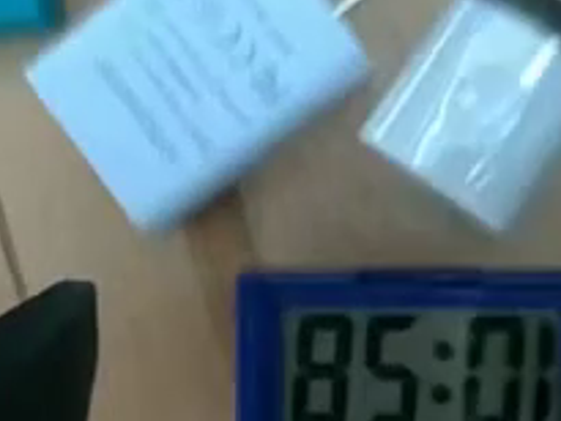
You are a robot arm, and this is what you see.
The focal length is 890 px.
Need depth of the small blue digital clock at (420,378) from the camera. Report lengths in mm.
143 mm.
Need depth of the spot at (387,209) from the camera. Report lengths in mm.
159 mm.
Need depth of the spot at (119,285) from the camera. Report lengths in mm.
163 mm.
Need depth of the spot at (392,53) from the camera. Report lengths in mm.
158 mm.
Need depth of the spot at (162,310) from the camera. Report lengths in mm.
162 mm.
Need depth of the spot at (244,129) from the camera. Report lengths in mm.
139 mm.
